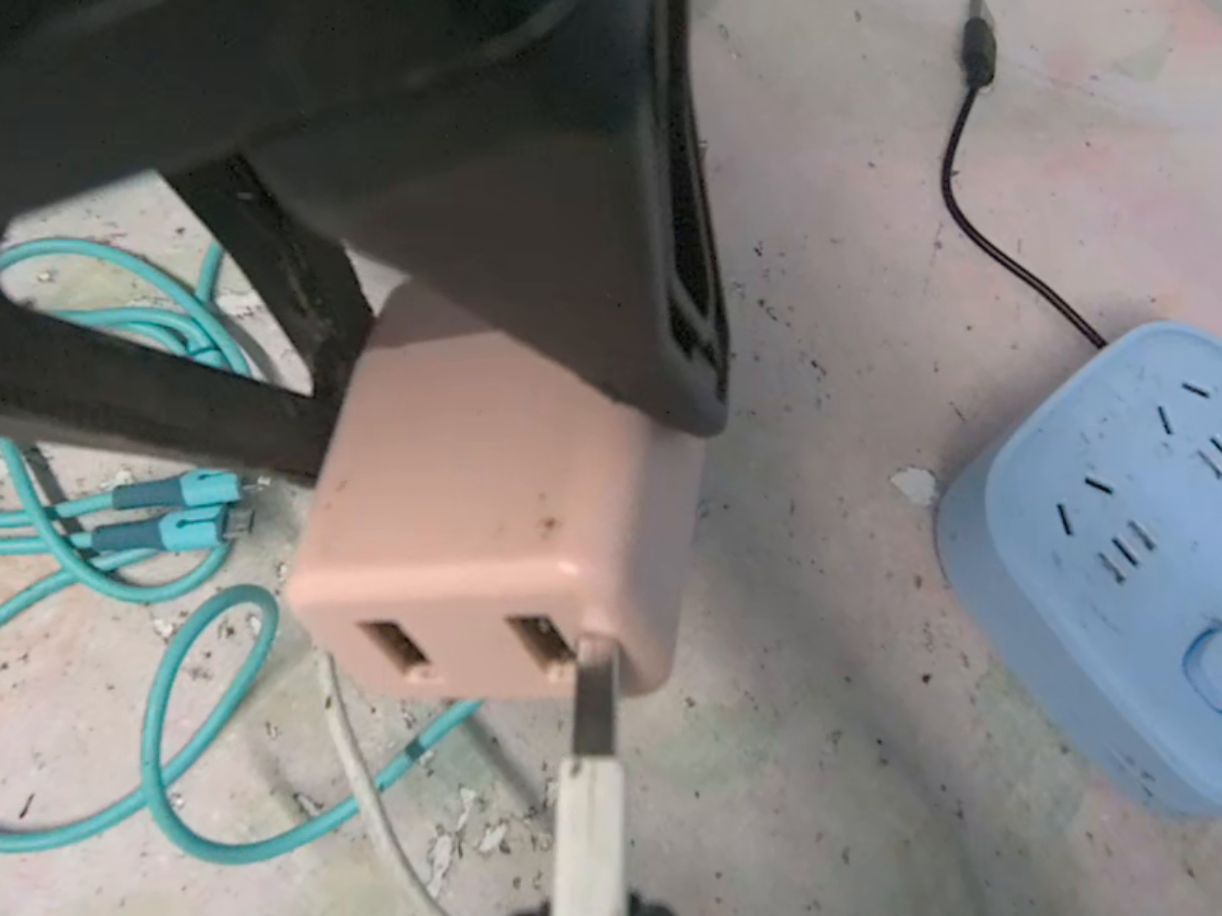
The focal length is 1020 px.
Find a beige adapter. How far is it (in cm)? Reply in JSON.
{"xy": [497, 536], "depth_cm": 10.0}
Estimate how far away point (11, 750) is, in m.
0.224
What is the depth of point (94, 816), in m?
0.220
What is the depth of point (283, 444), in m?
0.113
